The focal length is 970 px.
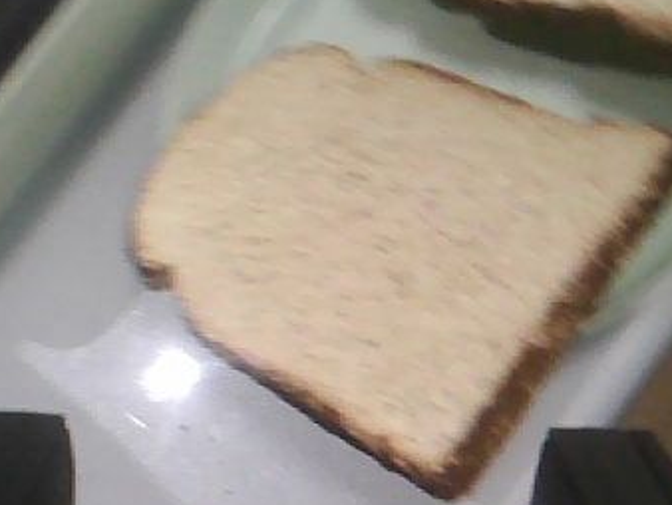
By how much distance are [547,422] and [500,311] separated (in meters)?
0.039

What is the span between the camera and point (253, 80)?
30.7 centimetres

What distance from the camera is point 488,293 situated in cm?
24.3

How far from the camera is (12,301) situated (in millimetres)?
334

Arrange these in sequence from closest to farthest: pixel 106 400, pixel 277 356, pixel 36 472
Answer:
pixel 36 472 < pixel 277 356 < pixel 106 400

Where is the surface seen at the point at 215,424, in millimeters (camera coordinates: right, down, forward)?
(-36, 52, 291)

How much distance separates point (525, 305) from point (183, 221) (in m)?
0.104

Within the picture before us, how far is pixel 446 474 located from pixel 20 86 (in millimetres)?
171

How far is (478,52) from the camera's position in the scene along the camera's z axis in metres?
0.301

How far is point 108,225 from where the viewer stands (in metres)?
0.332

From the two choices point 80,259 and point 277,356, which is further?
point 80,259

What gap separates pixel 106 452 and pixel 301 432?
65 mm

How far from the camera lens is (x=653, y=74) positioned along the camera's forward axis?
0.278 m

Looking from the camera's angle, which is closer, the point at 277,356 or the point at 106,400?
the point at 277,356

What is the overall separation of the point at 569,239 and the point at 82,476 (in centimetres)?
16.5

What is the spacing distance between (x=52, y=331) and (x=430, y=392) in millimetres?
148

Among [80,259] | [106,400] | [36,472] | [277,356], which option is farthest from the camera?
[80,259]

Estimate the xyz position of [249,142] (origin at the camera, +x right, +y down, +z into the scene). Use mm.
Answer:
(-26, -34, 296)

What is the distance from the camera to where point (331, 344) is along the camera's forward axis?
0.252 meters

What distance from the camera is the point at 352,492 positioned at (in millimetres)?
269

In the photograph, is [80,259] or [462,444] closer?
[462,444]

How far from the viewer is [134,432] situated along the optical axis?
29.9 cm

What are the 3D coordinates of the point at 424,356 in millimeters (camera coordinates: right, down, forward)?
(22, 26, 240)
